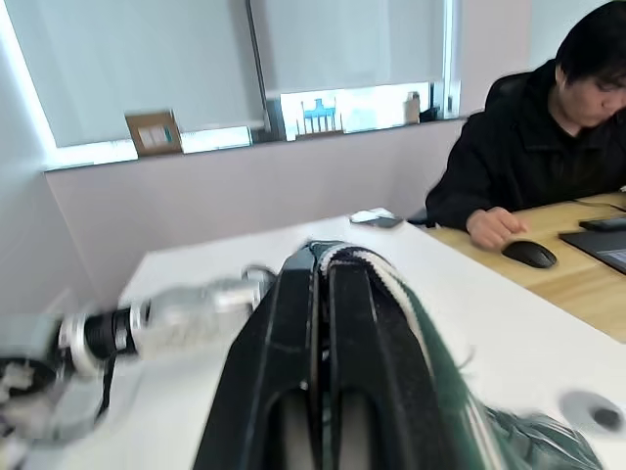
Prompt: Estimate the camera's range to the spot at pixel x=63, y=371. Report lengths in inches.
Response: roughly 11.0 in

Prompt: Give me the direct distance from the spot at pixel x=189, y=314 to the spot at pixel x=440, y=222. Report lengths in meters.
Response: roughly 0.728 m

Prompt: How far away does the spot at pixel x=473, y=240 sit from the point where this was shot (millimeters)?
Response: roughly 709 mm

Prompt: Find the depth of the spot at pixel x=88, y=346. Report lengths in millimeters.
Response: roughly 290 mm

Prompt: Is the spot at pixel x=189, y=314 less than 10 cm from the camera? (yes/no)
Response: no

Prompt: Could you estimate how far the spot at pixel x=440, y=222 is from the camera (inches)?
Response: roughly 32.9 in

